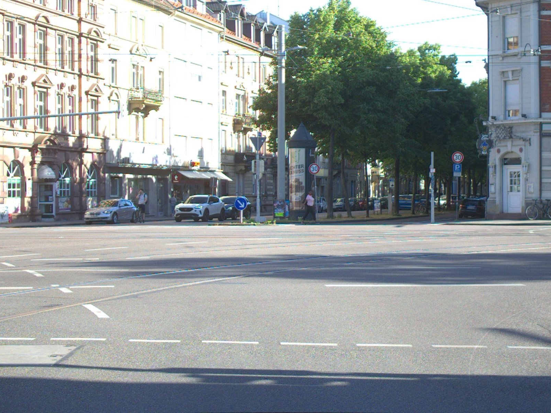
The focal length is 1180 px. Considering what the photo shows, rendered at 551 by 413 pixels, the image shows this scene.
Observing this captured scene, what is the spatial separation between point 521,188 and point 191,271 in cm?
4177

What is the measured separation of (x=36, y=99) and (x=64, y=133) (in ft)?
9.97

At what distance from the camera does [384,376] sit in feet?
30.1

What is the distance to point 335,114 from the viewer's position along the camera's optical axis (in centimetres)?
6748

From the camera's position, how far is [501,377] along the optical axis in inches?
365

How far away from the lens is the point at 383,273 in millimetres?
19160

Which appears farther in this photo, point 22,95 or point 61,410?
point 22,95

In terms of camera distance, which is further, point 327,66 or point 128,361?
point 327,66

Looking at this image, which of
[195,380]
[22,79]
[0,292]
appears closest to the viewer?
[195,380]

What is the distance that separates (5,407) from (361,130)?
61439 mm

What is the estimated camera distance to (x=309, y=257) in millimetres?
23031

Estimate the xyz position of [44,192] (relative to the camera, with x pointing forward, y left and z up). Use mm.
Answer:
(67699, 13256, 783)

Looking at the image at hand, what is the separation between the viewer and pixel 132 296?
15158 millimetres

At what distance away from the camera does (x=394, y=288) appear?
16.7 m

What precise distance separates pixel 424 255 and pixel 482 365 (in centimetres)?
1383

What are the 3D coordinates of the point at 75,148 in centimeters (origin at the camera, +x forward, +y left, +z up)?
(7146, 1210, 348)

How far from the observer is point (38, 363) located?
31.0ft

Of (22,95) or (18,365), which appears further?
(22,95)

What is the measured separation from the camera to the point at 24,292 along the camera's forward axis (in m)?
15.8

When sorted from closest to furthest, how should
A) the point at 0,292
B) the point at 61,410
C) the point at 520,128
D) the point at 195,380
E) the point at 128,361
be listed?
the point at 61,410 → the point at 195,380 → the point at 128,361 → the point at 0,292 → the point at 520,128

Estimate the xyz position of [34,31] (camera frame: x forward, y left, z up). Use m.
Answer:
(67.04, 13.69, 9.87)

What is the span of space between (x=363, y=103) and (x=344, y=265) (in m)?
48.9

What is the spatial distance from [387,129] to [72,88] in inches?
751
